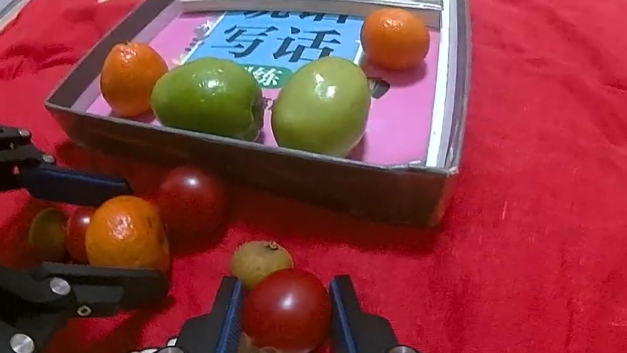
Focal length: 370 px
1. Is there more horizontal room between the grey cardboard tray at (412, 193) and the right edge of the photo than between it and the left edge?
No.
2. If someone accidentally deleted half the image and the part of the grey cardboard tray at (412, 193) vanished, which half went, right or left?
Right.
